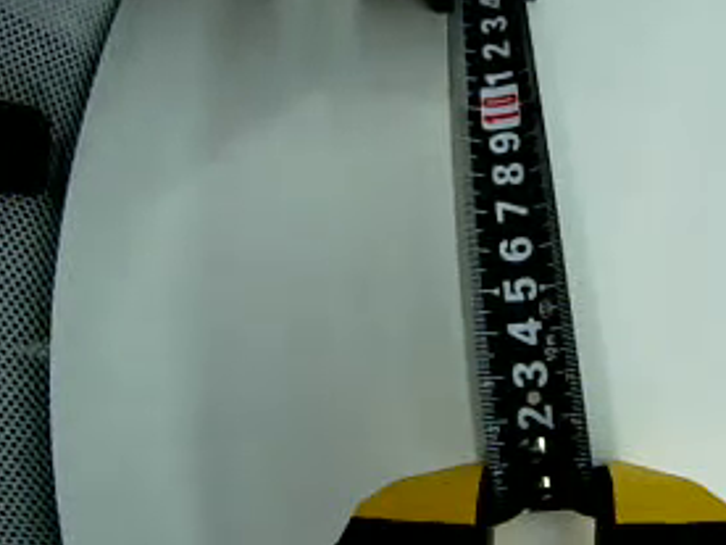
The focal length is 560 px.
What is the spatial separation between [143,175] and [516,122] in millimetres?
137

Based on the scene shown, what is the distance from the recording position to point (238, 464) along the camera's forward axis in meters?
0.155

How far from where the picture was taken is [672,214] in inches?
4.90

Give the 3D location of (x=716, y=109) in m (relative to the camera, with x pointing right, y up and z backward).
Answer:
(0.095, 0.044, -0.125)

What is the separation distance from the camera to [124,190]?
0.197m

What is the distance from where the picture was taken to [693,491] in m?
0.082

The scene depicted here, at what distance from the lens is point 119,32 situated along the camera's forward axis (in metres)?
0.228

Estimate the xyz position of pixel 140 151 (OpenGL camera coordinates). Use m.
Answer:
(-0.087, 0.041, -0.198)

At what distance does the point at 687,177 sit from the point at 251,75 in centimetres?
14.5

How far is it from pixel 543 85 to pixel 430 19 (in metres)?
0.047

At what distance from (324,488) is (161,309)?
0.252 feet

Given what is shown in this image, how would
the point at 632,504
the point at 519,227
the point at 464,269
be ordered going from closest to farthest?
the point at 632,504 < the point at 519,227 < the point at 464,269

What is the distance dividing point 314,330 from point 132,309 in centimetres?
7.2

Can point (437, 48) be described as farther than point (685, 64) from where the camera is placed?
Yes

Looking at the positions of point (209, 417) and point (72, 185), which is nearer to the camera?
point (209, 417)

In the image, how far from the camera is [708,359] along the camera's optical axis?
0.114m

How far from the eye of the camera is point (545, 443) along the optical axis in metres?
0.110

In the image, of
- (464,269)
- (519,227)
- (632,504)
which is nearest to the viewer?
(632,504)

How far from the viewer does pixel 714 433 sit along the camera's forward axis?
4.35 inches

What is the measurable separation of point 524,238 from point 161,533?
146mm

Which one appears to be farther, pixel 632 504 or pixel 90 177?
pixel 90 177

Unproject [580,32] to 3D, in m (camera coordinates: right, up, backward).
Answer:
(0.061, 0.071, -0.144)

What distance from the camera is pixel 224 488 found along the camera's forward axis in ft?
0.511
